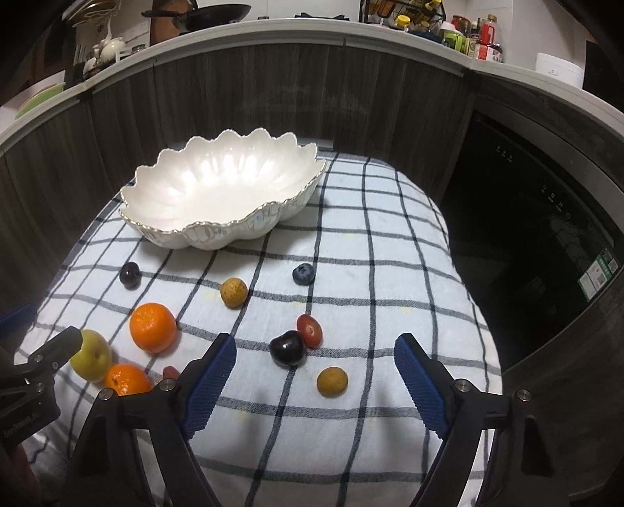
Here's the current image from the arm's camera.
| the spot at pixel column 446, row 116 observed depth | 0.544 metres. |
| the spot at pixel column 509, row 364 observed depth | 0.375 metres. |
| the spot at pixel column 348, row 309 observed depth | 0.220 metres. |
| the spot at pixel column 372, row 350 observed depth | 0.192 metres. |
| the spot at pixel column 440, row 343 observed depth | 0.193 metres. |
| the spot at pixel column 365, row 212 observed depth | 0.326 metres. |
